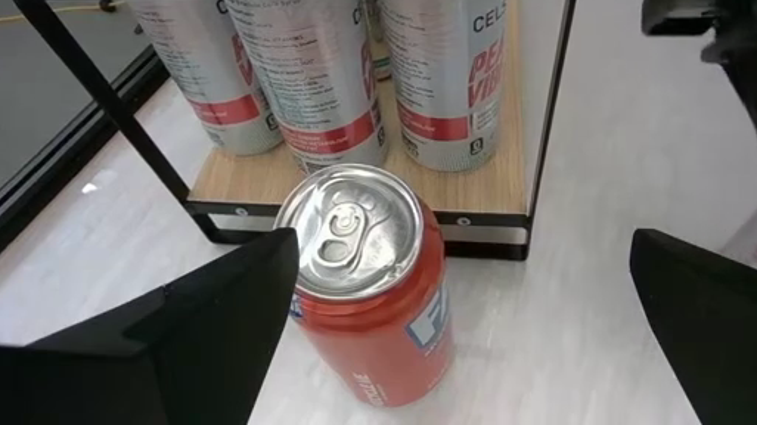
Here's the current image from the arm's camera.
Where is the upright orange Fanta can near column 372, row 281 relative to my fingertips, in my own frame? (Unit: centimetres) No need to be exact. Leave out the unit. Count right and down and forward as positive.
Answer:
[-2, 3, 3]
